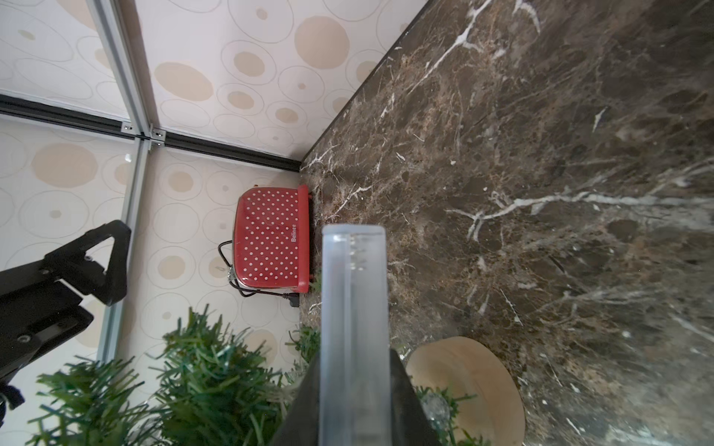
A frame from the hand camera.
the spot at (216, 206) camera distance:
740 millimeters
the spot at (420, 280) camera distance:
345 millimeters
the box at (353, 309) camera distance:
76 millimeters
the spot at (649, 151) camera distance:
176 millimeters
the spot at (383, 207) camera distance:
428 millimeters
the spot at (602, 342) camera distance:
188 millimeters
